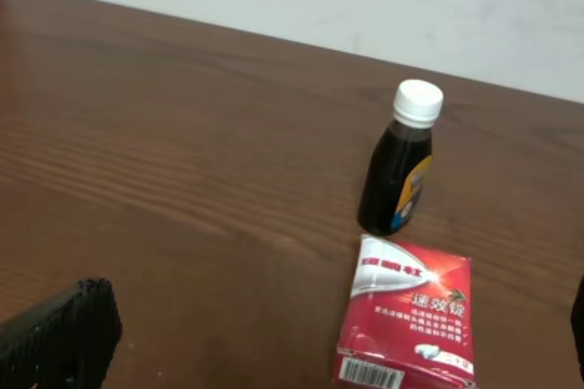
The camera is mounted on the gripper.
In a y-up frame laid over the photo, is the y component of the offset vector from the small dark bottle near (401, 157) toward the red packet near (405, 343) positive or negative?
negative
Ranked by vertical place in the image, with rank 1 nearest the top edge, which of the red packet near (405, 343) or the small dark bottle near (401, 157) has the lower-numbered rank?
the small dark bottle
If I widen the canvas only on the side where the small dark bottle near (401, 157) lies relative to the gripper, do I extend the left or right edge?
right
